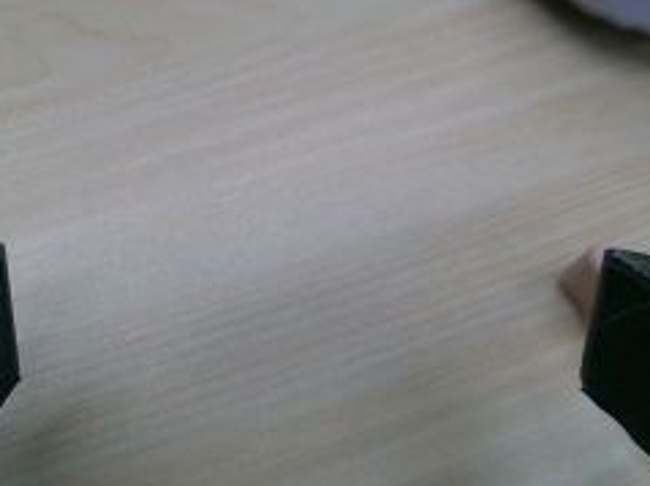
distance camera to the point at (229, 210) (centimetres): 12.8
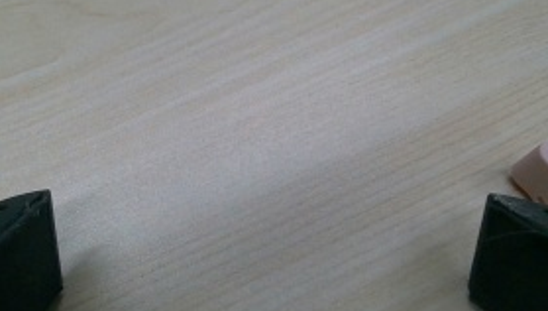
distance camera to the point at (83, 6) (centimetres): 13.5
